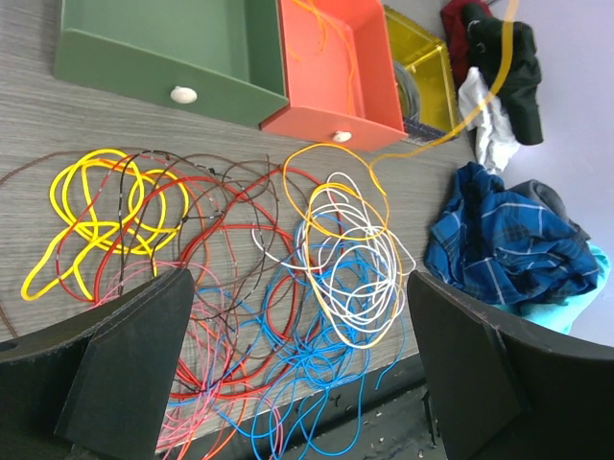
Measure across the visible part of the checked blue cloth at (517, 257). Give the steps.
True span: about 23.1 cm
Edges: (443, 211), (575, 294)
Span in pixels = sqrt((575 - 443)^2 + (294 - 211)^2) = 156 px
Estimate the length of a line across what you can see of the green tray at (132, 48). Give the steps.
True span: about 19.2 cm
Edges: (56, 63), (283, 63)
Span in pixels = 283 - 56 = 227 px
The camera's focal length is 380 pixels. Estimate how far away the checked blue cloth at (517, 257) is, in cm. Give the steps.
Depth = focal length * true span / span in pixels = 380 * 23.1 / 156 = 56.3 cm
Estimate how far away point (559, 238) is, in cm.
55.8
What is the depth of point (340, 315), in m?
0.387
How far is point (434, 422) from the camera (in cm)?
50.1
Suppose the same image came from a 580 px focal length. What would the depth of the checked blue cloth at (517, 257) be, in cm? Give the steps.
Depth = focal length * true span / span in pixels = 580 * 23.1 / 156 = 85.9 cm
